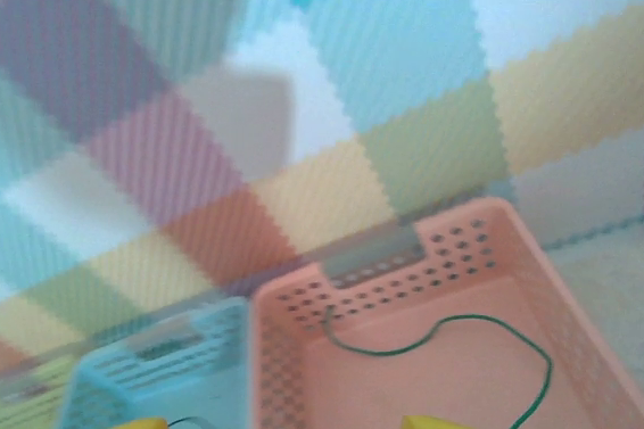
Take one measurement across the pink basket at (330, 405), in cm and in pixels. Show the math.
True span ≈ 21.1 cm
Edge pixels: (254, 419), (596, 330)
Apparent span = √((596 - 254)² + (419 - 330)²) = 353 px
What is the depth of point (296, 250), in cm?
38.8
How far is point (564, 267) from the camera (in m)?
0.35
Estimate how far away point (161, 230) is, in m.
0.37
